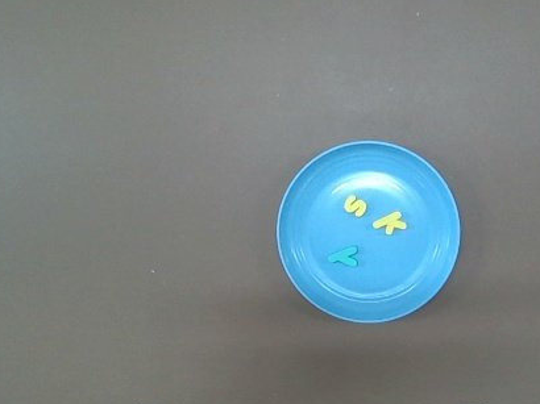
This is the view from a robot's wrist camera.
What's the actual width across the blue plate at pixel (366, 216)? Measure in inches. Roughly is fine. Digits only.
8

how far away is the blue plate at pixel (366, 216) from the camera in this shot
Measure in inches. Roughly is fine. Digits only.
22

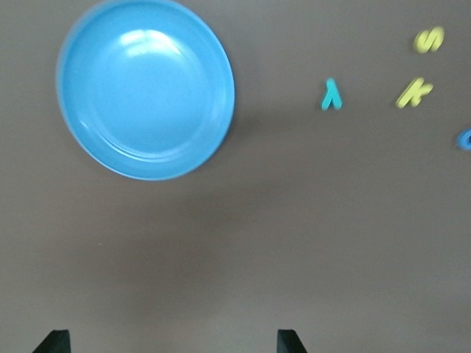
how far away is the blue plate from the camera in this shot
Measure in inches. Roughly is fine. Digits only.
16

